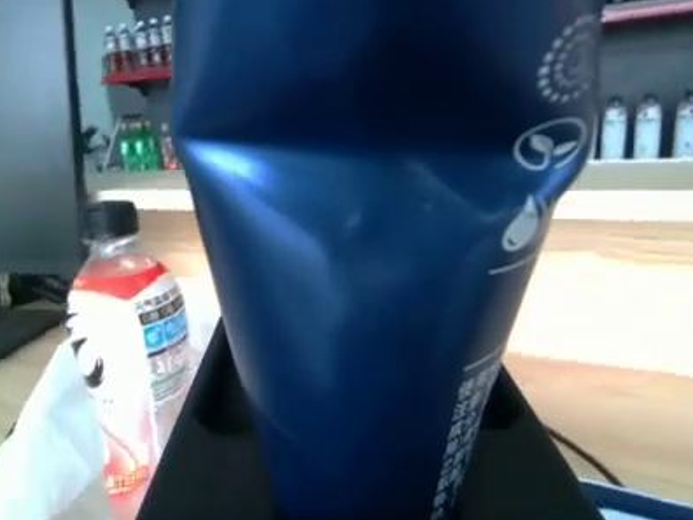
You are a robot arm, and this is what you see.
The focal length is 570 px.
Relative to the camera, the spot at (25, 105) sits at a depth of 20.8 inches.
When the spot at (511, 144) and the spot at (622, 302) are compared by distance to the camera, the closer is the spot at (511, 144).
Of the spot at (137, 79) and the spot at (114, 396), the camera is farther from the spot at (137, 79).
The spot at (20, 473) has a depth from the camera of 12.9 inches.
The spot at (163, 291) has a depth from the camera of 12.6 inches.
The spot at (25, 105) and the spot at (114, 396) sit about 14.0 inches from each other.
